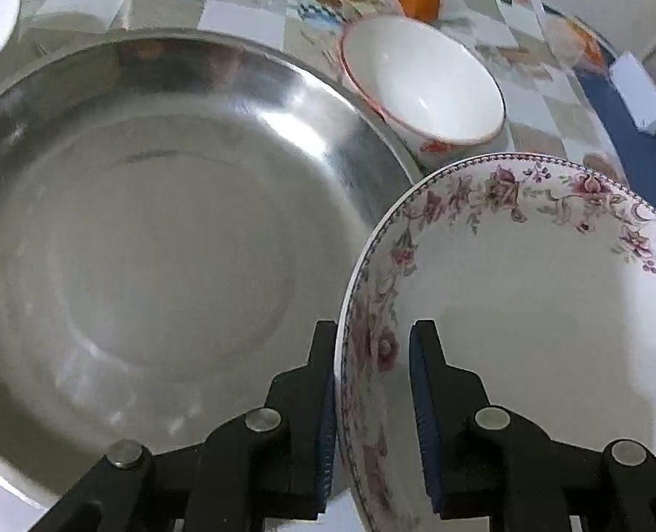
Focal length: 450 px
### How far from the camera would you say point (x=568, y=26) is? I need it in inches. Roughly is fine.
Close to 17 in.

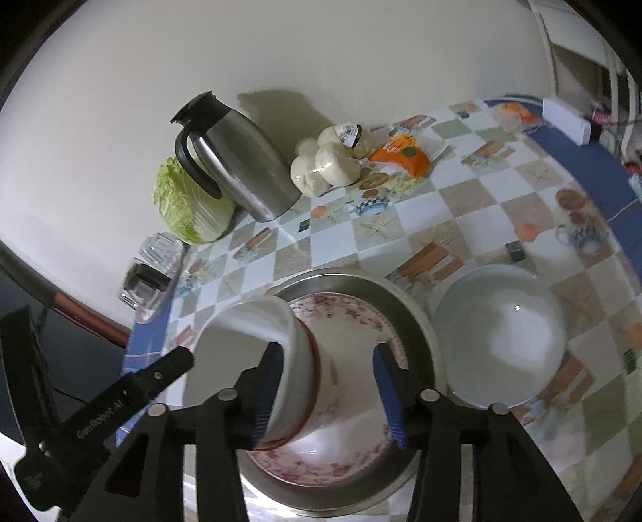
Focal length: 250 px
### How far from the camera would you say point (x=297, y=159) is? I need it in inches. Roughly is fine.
Close to 15 in.

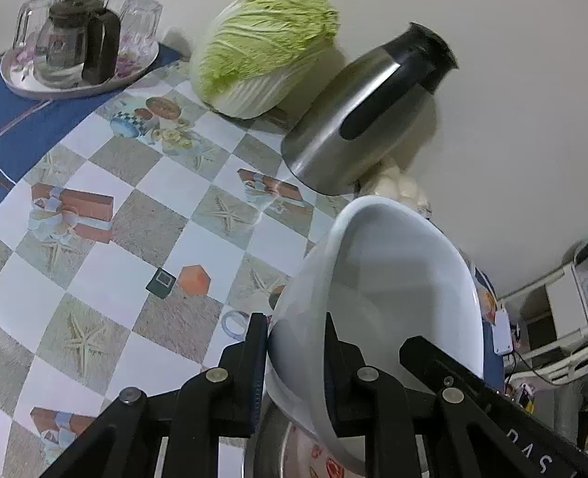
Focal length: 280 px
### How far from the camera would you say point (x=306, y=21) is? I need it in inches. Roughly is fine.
Close to 10 in.

